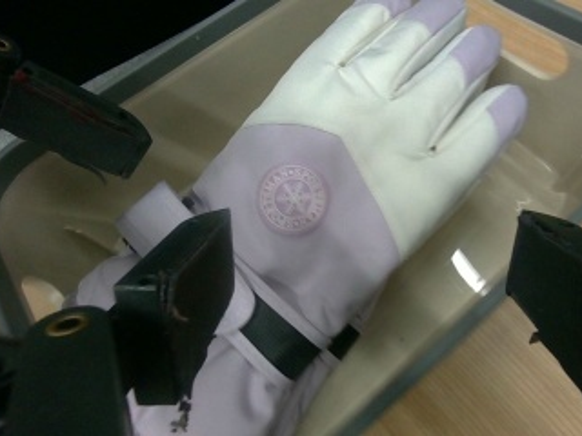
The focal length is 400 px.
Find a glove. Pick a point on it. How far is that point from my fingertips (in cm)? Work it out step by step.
Where the fingertips would meet: at (363, 248), depth ~ 11.2 cm
Glove: at (350, 164), depth ~ 16.6 cm
Forward = object depth - fingertip depth = 16.6 - 11.2 = 5.4 cm
Right of the fingertips ~ -0.1 cm
Down from the fingertips ~ -3.1 cm
Straight-line distance = sqrt(forward**2 + right**2 + down**2) = sqrt(5.4**2 + (-0.1)**2 + (-3.1)**2) = 6.2 cm
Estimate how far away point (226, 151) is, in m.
0.176
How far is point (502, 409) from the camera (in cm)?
18.6
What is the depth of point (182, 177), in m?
0.250
